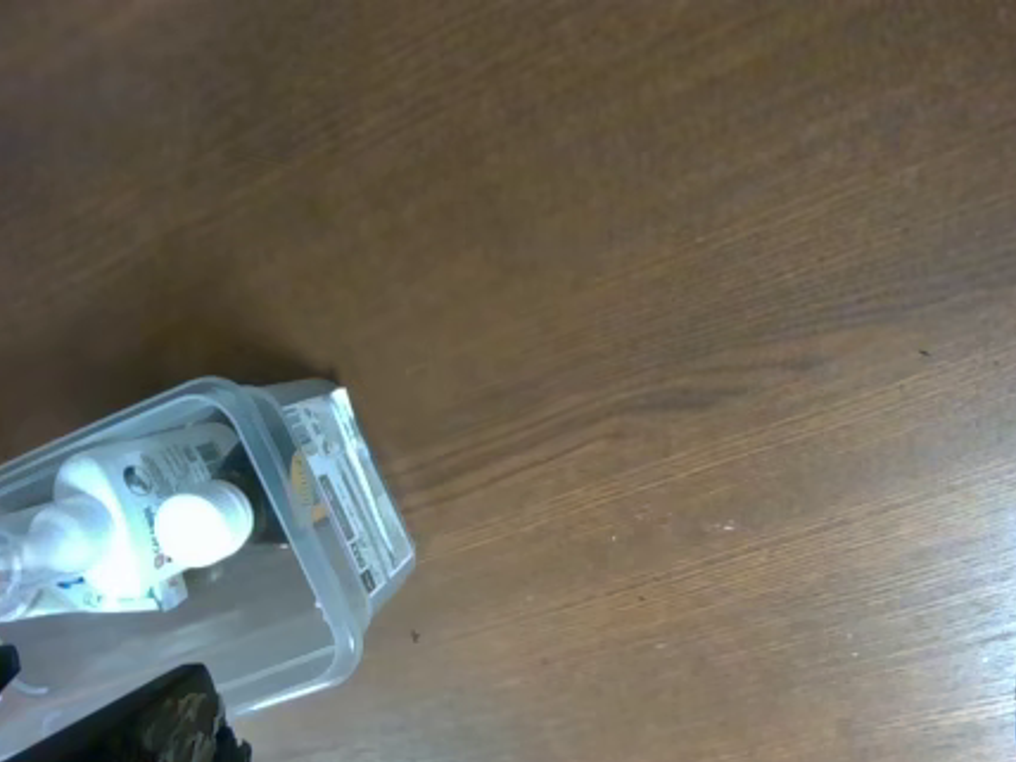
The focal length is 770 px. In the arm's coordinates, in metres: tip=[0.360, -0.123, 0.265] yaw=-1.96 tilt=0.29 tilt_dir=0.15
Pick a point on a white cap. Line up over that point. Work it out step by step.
White cap: pixel (202, 523)
Going straight down, the gripper lands at: (682, 397)
Offset right in the picture: about -0.171 m
Offset up in the picture: about -0.036 m
Picture right, in the arm's axes = (cos(yaw), sin(yaw)) = (cos(-1.96), sin(-1.96)) = (-0.379, -0.925)
Picture up, in the arm's axes = (-sin(yaw), cos(yaw)) = (0.925, -0.379)
Move = offset right * picture right + offset up * picture up = -0.171 * (-0.379, -0.925) + (-0.036) * (0.925, -0.379) = (0.032, 0.172) m
Target = tip + move = (0.360, -0.123) + (0.032, 0.172) = (0.392, 0.049) m
Length of the move = sqrt(0.032^2 + 0.172^2) = 0.175 m
Lined up before moving (within 0.02 m)? 0.175 >= 0.02, so no
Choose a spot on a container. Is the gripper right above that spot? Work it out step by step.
Container: pixel (271, 618)
Going straight down, the gripper lands at: (682, 397)
Offset right in the picture: about -0.224 m
Offset up in the picture: about -0.130 m
Picture right, in the arm's axes = (cos(yaw), sin(yaw)) = (cos(-1.96), sin(-1.96)) = (-0.379, -0.925)
Picture up, in the arm's axes = (-sin(yaw), cos(yaw)) = (0.925, -0.379)
Move = offset right * picture right + offset up * picture up = -0.224 * (-0.379, -0.925) + (-0.130) * (0.925, -0.379) = (-0.035, 0.256) m
Target = tip + move = (0.360, -0.123) + (-0.035, 0.256) = (0.325, 0.133) m
Length of the move = sqrt((-0.035)^2 + 0.256^2) = 0.258 m
Lined up (within 0.02 m)? 0.258 >= 0.02, so no
